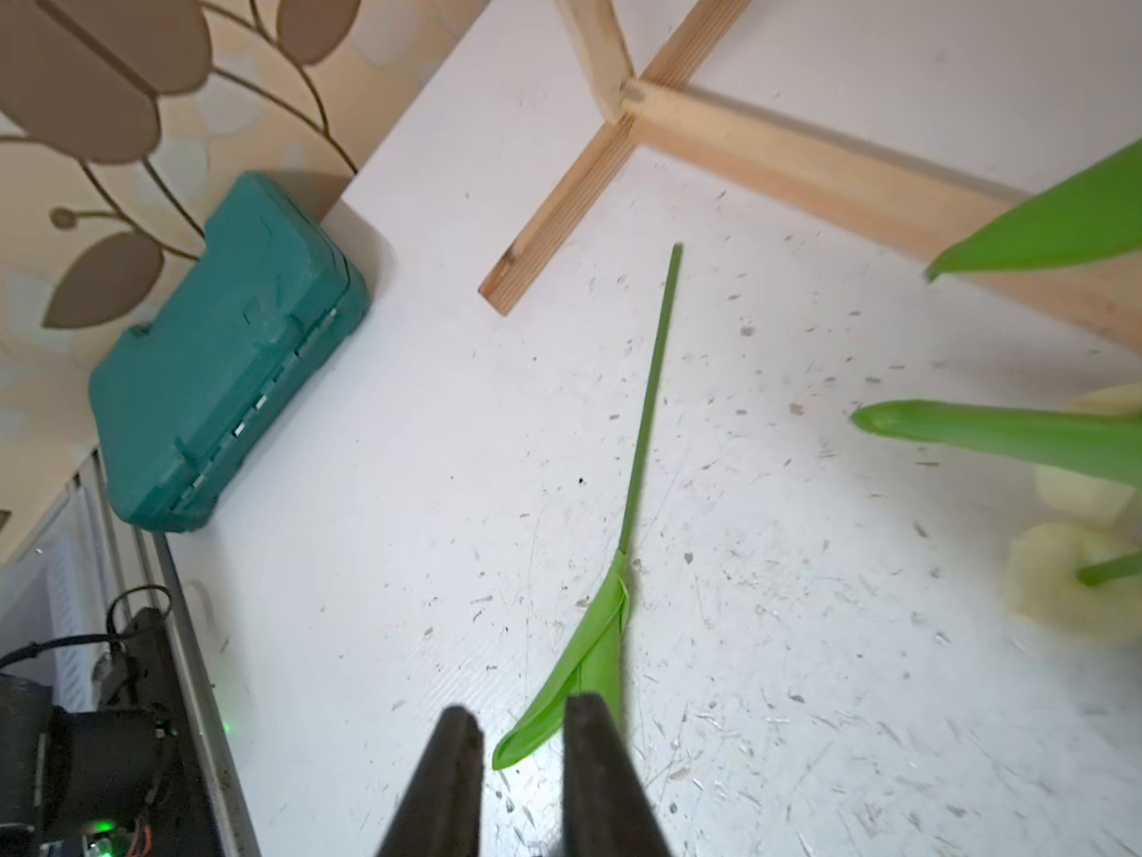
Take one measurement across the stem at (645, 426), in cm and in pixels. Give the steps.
Actual span ~ 16.3 cm
Edge pixels: (623, 553), (677, 243)
Span in pixels = sqrt((677 - 623)**2 + (553 - 243)**2) = 315 px
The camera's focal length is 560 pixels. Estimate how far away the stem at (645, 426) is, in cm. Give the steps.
Depth = focal length * actual span / span in pixels = 560 * 16.3 / 315 = 29.0 cm
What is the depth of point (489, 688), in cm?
28.4
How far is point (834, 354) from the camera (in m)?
0.256
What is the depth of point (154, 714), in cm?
36.9
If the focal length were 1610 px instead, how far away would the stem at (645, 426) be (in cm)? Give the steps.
Depth = focal length * actual span / span in pixels = 1610 * 16.3 / 315 = 83.3 cm
